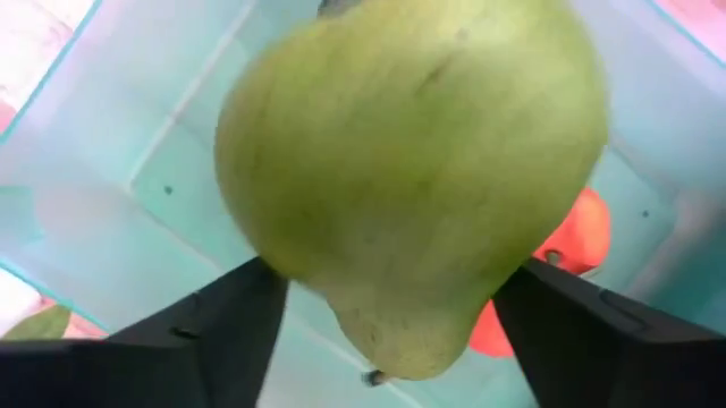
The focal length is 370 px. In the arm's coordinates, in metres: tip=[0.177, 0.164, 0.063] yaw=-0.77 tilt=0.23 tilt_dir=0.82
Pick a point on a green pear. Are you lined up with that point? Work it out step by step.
Green pear: pixel (420, 171)
Going straight down, the gripper lands at: (396, 264)
Gap right in the picture ~ 0.001 m
Gap up in the picture ~ 0.029 m
Picture right, in the arm's axes = (cos(yaw), sin(yaw)) = (cos(-0.77), sin(-0.77)) = (0.718, -0.696)
Picture up, in the arm's axes = (-sin(yaw), cos(yaw)) = (0.696, 0.718)
Move = gap right * picture right + gap up * picture up = 0.001 * (0.718, -0.696) + 0.029 * (0.696, 0.718) = (0.021, 0.020) m
Target = tip + move = (0.177, 0.164) + (0.021, 0.020) = (0.198, 0.184) m
Length of the move = sqrt(0.021**2 + 0.020**2) = 0.029 m
Lined up (within 0.02 m)? 0.029 >= 0.02, so no
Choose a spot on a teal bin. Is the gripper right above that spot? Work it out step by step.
Teal bin: pixel (136, 171)
Going straight down, the gripper lands at: (396, 264)
Gap right in the picture ~ -0.120 m
Gap up in the picture ~ 0.023 m
Picture right, in the arm's axes = (cos(yaw), sin(yaw)) = (cos(-0.77), sin(-0.77)) = (0.718, -0.696)
Picture up, in the arm's axes = (-sin(yaw), cos(yaw)) = (0.696, 0.718)
Move = gap right * picture right + gap up * picture up = -0.120 * (0.718, -0.696) + 0.023 * (0.696, 0.718) = (-0.070, 0.100) m
Target = tip + move = (0.177, 0.164) + (-0.070, 0.100) = (0.107, 0.264) m
Length of the move = sqrt((-0.070)**2 + 0.100**2) = 0.122 m
Lined up (within 0.02 m)? 0.122 >= 0.02, so no
